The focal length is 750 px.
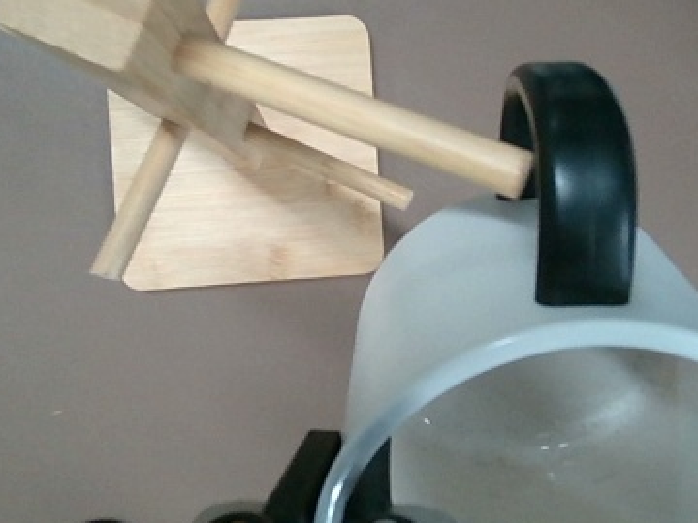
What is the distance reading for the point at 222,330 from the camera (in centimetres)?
47.6

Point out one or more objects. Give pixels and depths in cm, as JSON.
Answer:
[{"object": "cup", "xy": [613, 461], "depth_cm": 20.3}, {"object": "black handle", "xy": [576, 181], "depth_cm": 12.7}, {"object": "square block", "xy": [101, 6], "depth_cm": 13.5}]

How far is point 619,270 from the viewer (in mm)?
129

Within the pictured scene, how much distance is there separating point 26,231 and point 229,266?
0.413ft

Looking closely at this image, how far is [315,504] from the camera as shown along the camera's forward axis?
0.141m

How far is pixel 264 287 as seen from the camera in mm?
476

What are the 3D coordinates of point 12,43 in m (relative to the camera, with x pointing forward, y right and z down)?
(0.459, -0.205, -0.133)

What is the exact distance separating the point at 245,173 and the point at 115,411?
168 mm

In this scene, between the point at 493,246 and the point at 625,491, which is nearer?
the point at 493,246

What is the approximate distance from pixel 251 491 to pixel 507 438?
298 mm

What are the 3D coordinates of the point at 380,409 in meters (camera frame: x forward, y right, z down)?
(0.133, 0.006, 0.026)

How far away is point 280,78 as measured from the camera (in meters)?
0.156

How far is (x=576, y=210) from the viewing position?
0.127 meters

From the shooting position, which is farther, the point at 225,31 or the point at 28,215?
the point at 28,215

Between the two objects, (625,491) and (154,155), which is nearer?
(625,491)

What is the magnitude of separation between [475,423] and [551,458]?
0.076 feet

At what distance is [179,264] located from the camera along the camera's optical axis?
463 mm

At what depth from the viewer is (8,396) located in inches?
18.57
